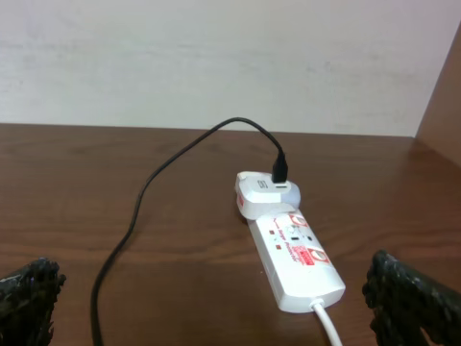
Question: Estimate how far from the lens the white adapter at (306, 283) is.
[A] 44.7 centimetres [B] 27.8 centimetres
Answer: [B] 27.8 centimetres

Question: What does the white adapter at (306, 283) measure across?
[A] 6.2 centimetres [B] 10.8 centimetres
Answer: [A] 6.2 centimetres

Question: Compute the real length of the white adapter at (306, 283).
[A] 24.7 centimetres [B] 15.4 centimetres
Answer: [B] 15.4 centimetres

